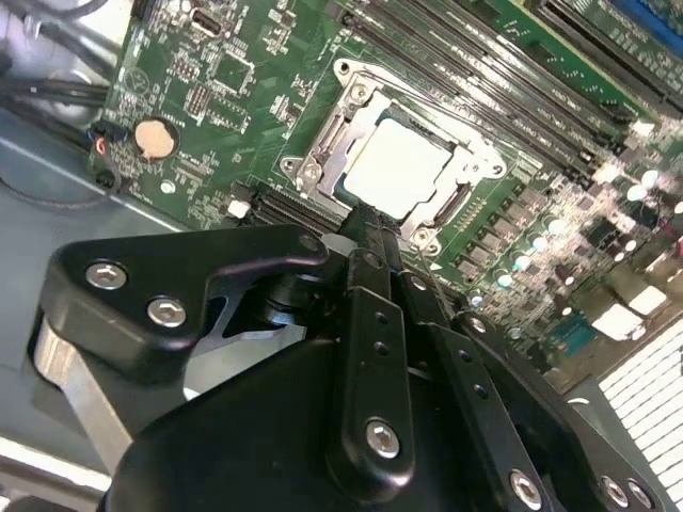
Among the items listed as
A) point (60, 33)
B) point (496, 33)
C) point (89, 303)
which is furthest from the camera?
point (60, 33)

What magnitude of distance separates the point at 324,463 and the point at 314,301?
5.3cm

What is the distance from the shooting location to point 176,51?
0.20m

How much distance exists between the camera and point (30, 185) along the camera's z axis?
20.5 cm

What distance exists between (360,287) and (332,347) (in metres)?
0.02

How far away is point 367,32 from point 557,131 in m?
0.10

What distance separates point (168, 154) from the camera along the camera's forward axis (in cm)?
21.9

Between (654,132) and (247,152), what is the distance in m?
0.21

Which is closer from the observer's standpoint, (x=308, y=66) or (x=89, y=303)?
(x=89, y=303)

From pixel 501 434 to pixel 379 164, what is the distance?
0.16m

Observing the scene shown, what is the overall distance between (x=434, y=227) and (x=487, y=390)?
0.16m

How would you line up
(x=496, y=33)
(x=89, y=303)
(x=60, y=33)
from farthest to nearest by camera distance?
(x=60, y=33) → (x=496, y=33) → (x=89, y=303)

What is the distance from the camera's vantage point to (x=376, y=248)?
13.2cm

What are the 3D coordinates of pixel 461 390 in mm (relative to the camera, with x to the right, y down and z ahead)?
(23, 26, 81)

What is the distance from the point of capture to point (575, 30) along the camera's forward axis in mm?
181

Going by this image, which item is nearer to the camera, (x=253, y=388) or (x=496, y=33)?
(x=253, y=388)

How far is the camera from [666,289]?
226 millimetres

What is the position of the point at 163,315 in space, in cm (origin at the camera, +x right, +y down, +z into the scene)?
(-2.8, 1.0, 6.8)

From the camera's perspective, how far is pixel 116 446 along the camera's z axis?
6.2cm

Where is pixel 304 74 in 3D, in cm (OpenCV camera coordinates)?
(-1.7, -8.7, 20.3)

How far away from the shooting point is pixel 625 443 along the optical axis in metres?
0.21

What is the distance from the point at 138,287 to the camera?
0.07 m

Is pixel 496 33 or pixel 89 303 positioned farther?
pixel 496 33
